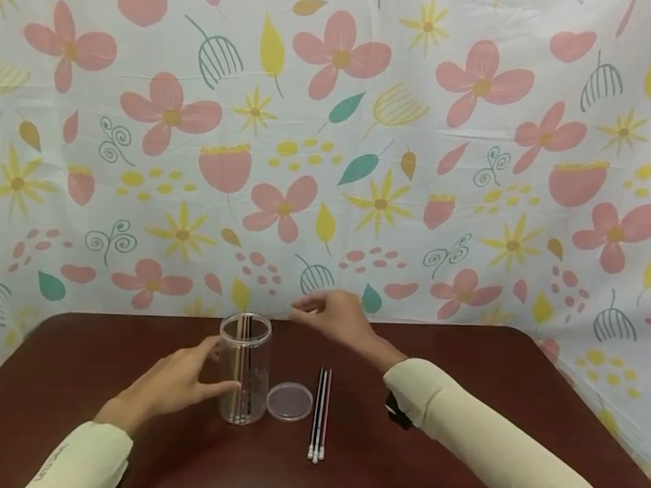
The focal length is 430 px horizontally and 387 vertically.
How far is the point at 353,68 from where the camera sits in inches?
25.74

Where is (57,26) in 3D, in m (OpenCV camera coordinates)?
(-0.397, -0.359, 0.610)

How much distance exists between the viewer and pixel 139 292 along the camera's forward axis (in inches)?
33.92

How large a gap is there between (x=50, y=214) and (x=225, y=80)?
430mm

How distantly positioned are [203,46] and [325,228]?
1.298 feet

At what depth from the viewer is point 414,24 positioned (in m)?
0.60

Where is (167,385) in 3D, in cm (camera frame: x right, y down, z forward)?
(-19.9, 19.8, 54.6)

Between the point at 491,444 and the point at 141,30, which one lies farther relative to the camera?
the point at 141,30

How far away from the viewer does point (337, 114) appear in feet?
2.28

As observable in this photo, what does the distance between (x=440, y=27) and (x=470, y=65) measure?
79mm

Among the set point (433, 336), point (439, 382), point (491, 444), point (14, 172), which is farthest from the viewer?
point (433, 336)

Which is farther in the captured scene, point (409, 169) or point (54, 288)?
point (54, 288)

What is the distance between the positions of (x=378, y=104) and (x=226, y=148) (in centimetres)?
26.1

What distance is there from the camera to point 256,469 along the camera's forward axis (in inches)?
23.29

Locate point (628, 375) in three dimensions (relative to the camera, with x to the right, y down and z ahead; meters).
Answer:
(0.510, 0.245, 0.741)

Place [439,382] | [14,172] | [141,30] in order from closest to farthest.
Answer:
[439,382], [141,30], [14,172]

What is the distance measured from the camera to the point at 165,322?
41.79 inches

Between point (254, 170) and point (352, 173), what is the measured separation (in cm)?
16.9

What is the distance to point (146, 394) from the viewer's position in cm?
52.9

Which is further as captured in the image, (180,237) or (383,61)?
(180,237)

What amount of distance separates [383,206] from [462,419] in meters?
0.43

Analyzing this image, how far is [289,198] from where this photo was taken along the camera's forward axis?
76.4cm

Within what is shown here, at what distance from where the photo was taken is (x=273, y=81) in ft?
2.13
